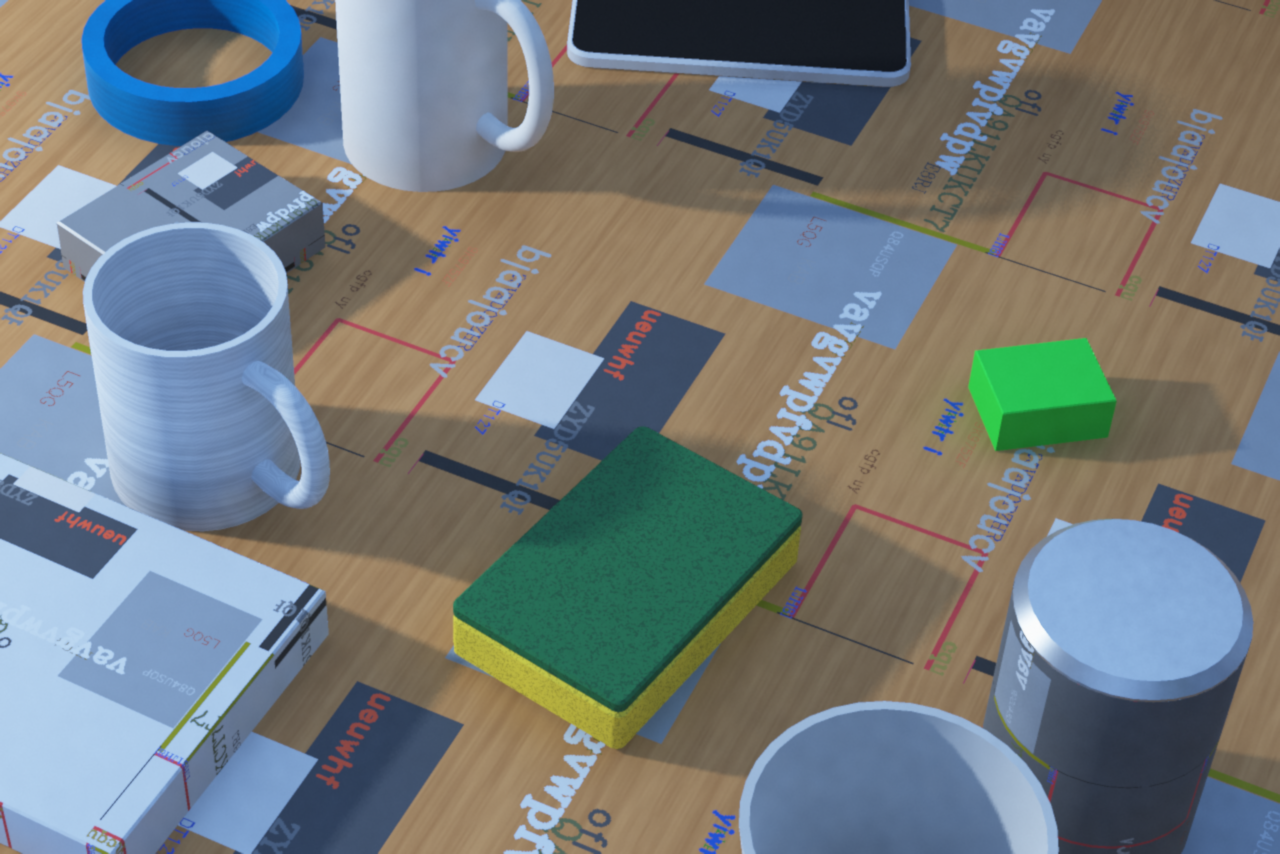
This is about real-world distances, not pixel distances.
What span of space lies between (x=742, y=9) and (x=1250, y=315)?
27.9cm

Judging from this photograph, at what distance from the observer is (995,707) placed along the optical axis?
0.811 m

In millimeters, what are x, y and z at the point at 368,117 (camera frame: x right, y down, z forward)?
(-113, -129, 1056)

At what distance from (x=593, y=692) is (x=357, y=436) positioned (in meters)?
0.172

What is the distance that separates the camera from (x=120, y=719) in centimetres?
83.8

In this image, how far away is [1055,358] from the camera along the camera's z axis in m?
0.986

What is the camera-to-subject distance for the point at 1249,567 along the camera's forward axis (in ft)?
3.086

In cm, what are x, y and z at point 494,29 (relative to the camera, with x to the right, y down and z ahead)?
(-6.0, -16.3, 103.7)

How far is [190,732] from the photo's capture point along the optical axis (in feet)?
2.742

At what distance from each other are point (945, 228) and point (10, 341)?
388 millimetres

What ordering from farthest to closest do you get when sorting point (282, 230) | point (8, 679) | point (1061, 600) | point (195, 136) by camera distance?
point (195, 136) → point (282, 230) → point (8, 679) → point (1061, 600)

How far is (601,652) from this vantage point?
2.835 feet

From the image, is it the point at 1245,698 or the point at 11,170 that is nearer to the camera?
the point at 1245,698

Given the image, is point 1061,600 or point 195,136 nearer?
point 1061,600

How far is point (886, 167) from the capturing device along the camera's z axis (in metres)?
1.099

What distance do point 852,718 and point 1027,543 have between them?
207 millimetres

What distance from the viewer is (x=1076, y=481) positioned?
96.9 centimetres
